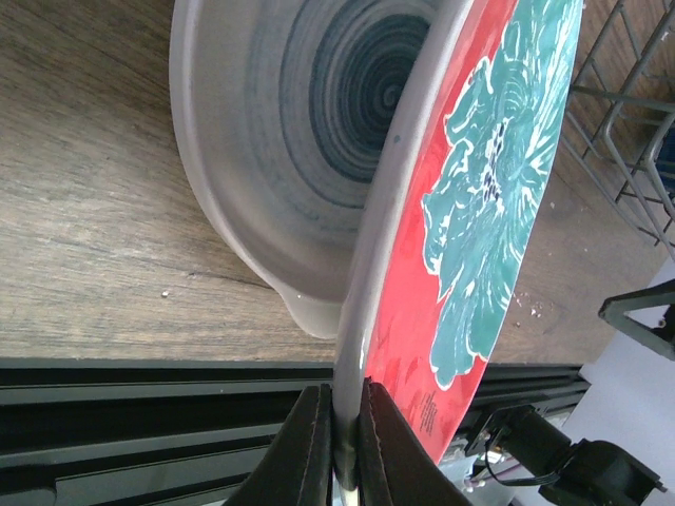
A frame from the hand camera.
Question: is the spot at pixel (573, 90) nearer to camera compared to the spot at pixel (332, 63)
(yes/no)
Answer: no

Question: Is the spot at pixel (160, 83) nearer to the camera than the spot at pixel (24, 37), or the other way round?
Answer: spot at pixel (24, 37)

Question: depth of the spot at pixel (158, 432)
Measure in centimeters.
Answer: 19.9

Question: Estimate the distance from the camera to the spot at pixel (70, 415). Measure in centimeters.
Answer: 17.3

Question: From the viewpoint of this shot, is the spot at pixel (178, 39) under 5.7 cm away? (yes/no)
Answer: no

